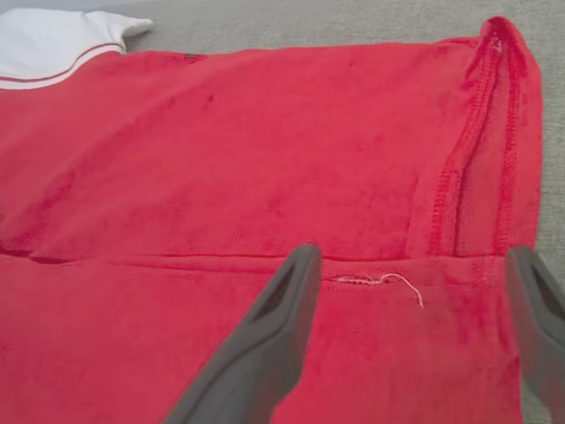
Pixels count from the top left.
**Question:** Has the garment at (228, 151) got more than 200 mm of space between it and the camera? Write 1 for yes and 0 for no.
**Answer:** 1

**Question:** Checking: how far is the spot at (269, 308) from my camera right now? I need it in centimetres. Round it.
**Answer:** 9 cm

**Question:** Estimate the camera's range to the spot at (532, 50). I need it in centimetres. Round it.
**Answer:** 23 cm

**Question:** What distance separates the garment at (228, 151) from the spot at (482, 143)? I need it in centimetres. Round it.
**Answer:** 14 cm

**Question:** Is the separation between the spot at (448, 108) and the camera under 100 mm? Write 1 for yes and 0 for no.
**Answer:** 0

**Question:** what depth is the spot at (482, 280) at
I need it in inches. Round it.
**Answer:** 7 in

